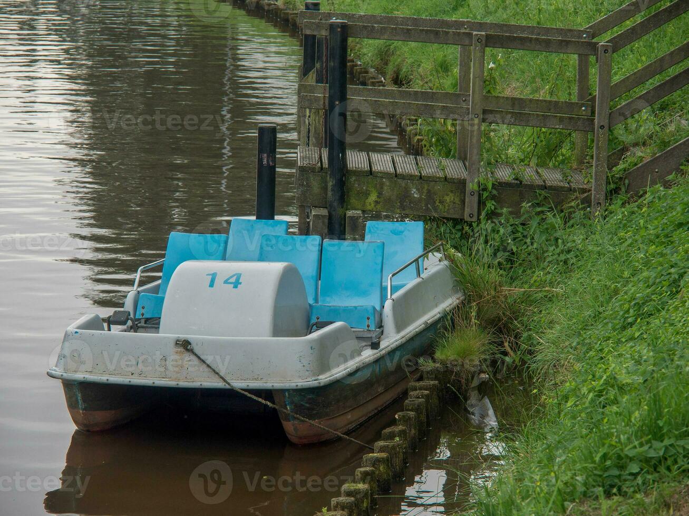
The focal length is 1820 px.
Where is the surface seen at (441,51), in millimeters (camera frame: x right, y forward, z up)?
(1940, 36437, 4138)

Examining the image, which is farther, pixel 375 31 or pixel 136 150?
pixel 136 150

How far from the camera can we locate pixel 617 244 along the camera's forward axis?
15.1 meters

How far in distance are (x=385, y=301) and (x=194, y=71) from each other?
32.1m

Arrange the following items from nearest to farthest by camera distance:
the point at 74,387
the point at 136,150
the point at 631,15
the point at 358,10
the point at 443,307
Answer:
the point at 74,387 < the point at 443,307 < the point at 631,15 < the point at 136,150 < the point at 358,10

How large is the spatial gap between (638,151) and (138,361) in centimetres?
747

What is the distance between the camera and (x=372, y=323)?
14.3m

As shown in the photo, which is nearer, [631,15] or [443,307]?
[443,307]

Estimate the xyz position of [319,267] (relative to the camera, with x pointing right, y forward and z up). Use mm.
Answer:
(-210, 15422, -83)

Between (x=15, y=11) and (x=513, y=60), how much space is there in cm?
4344

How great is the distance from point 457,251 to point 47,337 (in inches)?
160

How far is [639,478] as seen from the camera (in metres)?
7.87

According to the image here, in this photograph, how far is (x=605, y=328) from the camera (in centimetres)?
1241

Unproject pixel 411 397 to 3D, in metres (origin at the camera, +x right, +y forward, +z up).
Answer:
(0.49, 13.20, -1.01)

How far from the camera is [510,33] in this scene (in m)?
20.3

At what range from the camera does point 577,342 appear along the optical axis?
13.1 metres

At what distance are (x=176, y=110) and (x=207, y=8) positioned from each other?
140 feet

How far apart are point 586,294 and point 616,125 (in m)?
3.63

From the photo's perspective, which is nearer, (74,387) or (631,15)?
(74,387)

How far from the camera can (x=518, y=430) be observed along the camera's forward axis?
42.2 feet

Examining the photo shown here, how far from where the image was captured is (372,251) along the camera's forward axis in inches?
594

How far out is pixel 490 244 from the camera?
1733 cm

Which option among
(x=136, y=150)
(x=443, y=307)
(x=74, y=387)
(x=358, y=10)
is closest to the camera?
(x=74, y=387)
